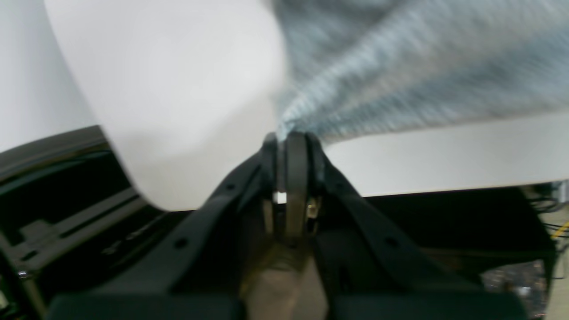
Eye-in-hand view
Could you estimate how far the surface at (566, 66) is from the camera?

12.2 cm.

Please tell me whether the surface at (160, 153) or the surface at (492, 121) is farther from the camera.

The surface at (160, 153) is farther.

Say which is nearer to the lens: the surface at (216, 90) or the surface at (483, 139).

The surface at (483, 139) is closest.

